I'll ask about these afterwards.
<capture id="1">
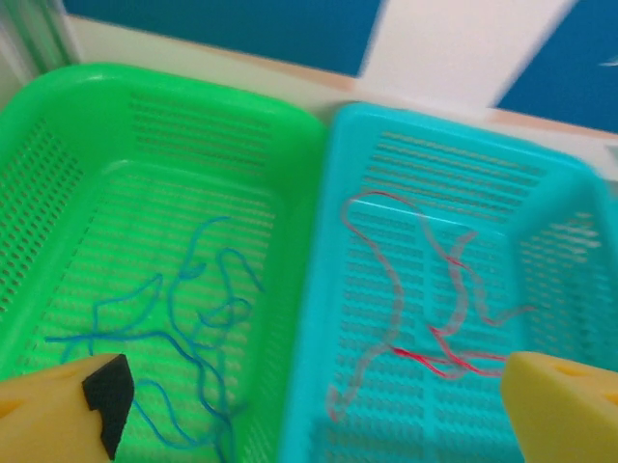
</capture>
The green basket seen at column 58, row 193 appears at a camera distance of 0.33 m.
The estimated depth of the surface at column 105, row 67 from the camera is 0.32 m.
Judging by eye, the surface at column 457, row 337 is 0.36 m from the camera.
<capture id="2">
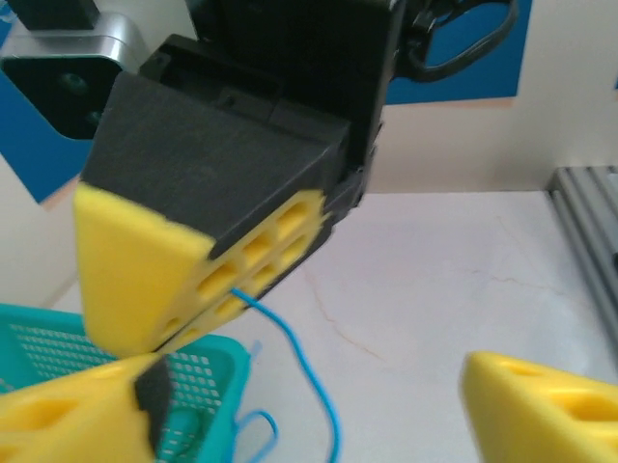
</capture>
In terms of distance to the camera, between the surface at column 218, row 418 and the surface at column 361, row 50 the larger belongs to the surface at column 218, row 418.
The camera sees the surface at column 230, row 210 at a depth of 0.08 m.
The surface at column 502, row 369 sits 0.08 m from the camera.
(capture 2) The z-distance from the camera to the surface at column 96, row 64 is 0.12 m.
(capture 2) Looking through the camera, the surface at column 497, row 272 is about 0.47 m away.
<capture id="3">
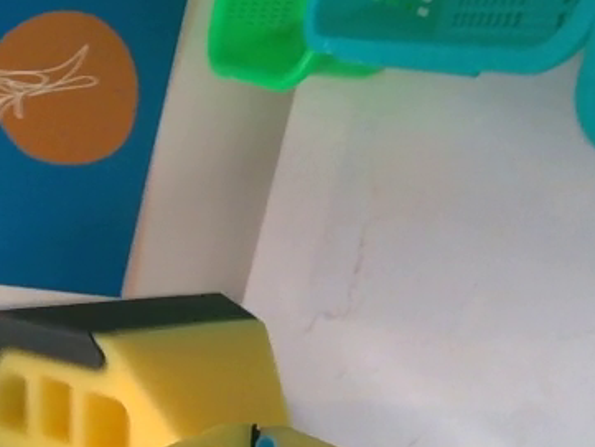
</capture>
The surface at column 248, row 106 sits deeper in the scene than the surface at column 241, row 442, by 0.68 m.
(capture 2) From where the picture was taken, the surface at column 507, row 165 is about 0.64 m away.
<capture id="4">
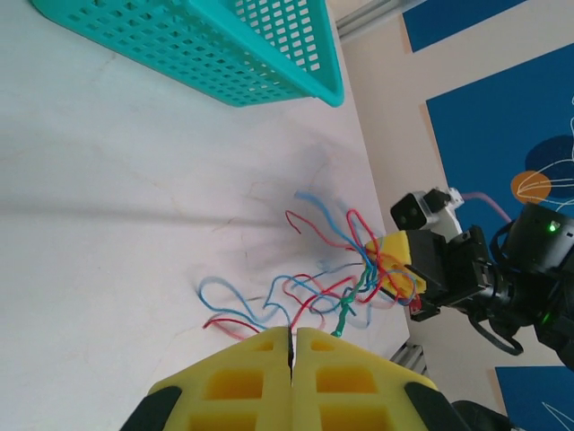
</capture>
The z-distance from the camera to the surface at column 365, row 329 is 0.50 m.
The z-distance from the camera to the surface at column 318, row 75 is 0.34 m.
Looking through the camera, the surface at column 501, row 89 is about 0.66 m away.
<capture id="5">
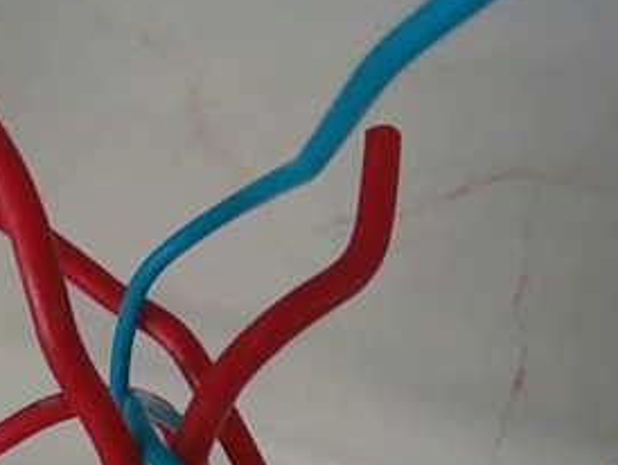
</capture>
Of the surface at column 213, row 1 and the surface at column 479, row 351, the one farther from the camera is the surface at column 213, row 1.
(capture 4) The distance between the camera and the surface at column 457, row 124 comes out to 0.70 m.
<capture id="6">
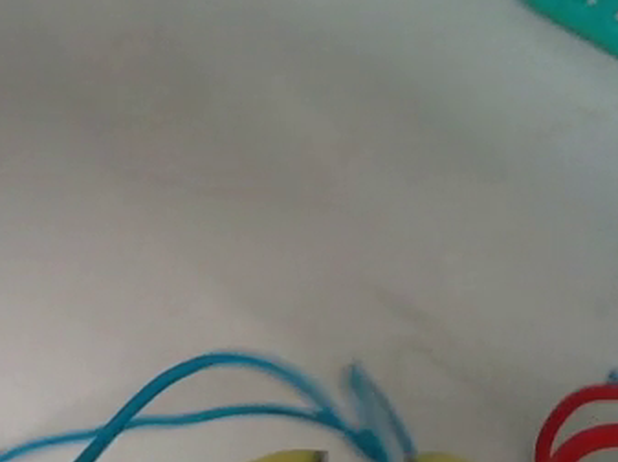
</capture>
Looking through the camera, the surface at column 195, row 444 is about 0.15 m away.
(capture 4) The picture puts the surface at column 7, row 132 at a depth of 0.19 m.
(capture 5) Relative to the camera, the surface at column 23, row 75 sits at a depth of 0.22 m.
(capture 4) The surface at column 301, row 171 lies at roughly 0.46 m from the camera.
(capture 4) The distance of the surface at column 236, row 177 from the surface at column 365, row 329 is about 0.30 m.
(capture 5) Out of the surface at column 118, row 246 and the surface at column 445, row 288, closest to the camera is the surface at column 445, row 288.
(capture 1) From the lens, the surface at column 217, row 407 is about 0.30 m away.
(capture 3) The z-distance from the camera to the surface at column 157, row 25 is 0.70 m.
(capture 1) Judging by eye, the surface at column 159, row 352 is 0.31 m from the camera.
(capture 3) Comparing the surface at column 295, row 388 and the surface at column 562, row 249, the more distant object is the surface at column 295, row 388.
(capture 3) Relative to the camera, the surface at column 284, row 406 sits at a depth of 0.11 m.
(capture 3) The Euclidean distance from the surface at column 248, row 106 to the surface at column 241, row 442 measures 0.71 m.
